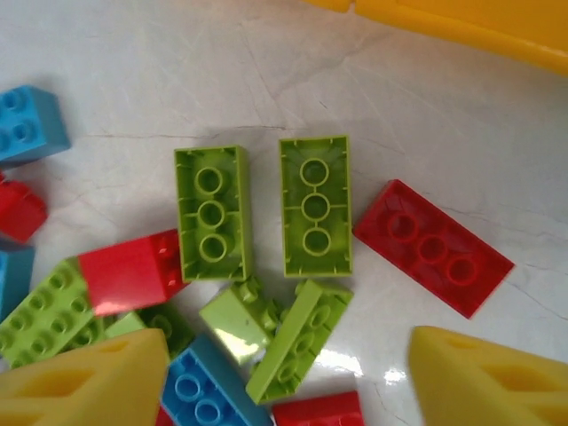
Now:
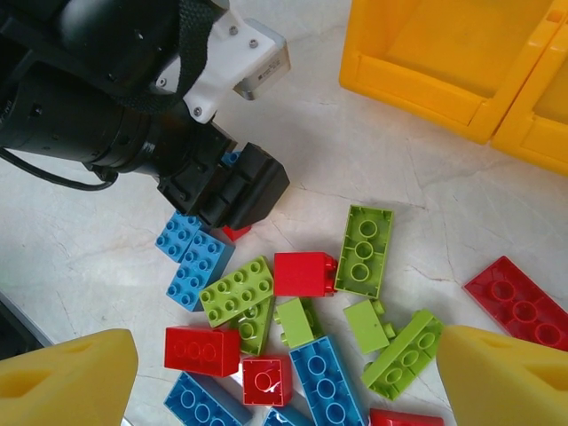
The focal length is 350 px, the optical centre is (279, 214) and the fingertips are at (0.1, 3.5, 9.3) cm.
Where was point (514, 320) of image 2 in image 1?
[420, 263]
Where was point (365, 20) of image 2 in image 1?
out of view
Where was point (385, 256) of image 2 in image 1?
[242, 213]
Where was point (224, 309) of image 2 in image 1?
[33, 352]
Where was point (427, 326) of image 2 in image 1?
[318, 301]
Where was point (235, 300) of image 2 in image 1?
[45, 335]
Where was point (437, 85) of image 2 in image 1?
out of view
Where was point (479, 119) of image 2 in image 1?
out of view
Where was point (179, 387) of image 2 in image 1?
out of view
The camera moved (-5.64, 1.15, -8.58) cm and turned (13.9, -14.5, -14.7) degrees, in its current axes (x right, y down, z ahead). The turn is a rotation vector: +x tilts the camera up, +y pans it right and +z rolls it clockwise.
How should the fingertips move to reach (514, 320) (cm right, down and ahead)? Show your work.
Match in image 1: (420, 263)
Lens distortion: small
Corrected for the turn = (420, 263) rotated by (-13.9, 14.5, 14.7) degrees = (521, 427)
Disparity in y = 427 - 320 = 107 px
Pixels from centre = 427 - 214 = 213 px
Depth = (focal length × move down - pixels from centre × move ahead) / disparity = (350 × 1.15 - 213 × (-8.58)) / 107 = (402.5 - (-1827.54)) / 107 = 2230.04 / 107 = 20.8 cm
Right of the camera ≈ 14.1 cm
Down from the camera ≈ 6.4 cm
From the fingertips = (right, down, depth) - fingertips = (14.1, 6.4, 20.8) - (0.1, 3.5, 9.3) = (14.0, 2.9, 11.5) cm
If I closed now, would that point be between the fingertips? no
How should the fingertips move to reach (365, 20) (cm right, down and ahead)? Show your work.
Match in image 1: out of view, so can't triangulate
Estimated depth ≈ 24.6 cm
Right of the camera ≈ 6.1 cm
Down from the camera ≈ -13.8 cm
From the fingertips = (right, down, depth) - fingertips = (6.1, -13.8, 24.6) - (0.1, 3.5, 9.3) = (6.0, -17.3, 15.3) cm
If I closed now, would that point be between the fingertips? no
